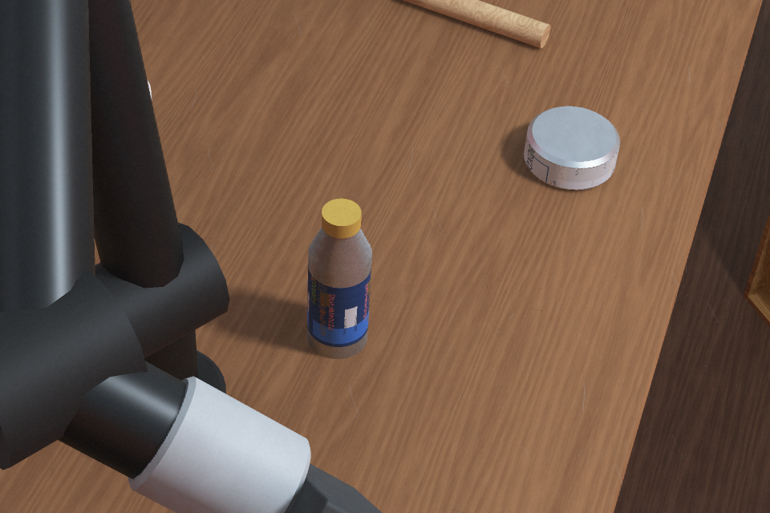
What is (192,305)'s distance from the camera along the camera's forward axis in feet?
3.486

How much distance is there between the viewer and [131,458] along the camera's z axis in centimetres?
77.8

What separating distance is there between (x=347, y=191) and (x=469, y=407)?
10.42 inches

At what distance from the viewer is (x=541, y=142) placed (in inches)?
54.27

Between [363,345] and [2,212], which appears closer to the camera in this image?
[2,212]

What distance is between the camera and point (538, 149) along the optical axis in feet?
4.508

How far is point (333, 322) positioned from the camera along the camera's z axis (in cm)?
120.2

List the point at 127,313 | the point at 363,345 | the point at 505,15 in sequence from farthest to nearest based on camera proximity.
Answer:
the point at 505,15
the point at 363,345
the point at 127,313

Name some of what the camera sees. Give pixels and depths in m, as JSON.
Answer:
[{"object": "can", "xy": [571, 147], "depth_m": 1.375}]

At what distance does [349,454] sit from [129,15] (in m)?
0.396

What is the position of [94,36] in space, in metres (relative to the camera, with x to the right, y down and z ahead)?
(-0.178, -0.135, 0.931)

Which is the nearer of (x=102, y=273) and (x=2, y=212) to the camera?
(x=2, y=212)

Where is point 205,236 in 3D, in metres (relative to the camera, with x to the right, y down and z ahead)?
(-0.156, -0.017, 1.324)

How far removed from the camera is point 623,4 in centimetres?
159.0

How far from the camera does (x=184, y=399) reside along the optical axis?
2.575 feet

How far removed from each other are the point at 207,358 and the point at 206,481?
40.9 cm

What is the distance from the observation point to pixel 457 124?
56.84 inches

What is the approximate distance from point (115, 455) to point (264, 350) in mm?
461
